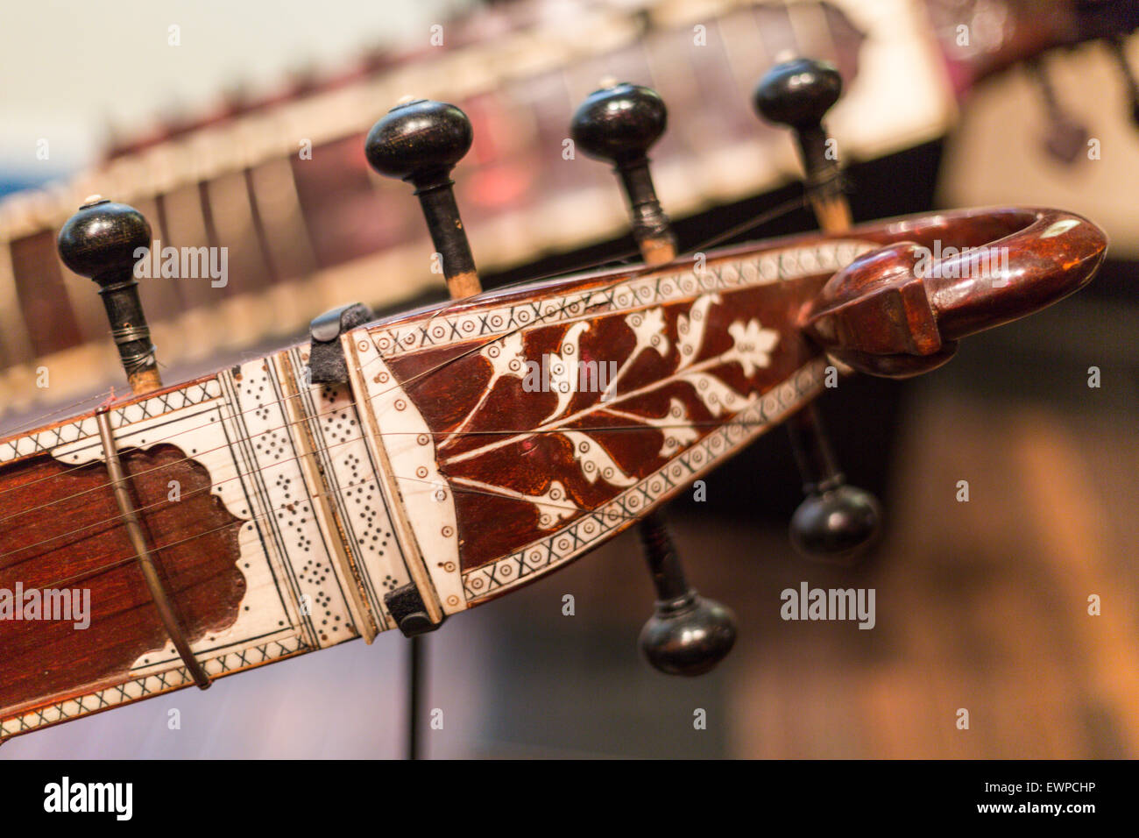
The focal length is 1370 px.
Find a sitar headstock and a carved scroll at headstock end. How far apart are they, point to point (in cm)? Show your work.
Sitar headstock: at (626, 363), depth ≈ 37.6 cm
Carved scroll at headstock end: at (949, 285), depth ≈ 35.7 cm
Offset in the image plane ≈ 8.5 cm
Depth offset = 37.6 − 35.7 = 1.9 cm
Total distance = √(offset in the image plane² + depth offset²) = √(8.5² + 1.9²) = 8.7 cm
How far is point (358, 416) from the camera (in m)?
0.361
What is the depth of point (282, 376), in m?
0.366
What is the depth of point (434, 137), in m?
0.361
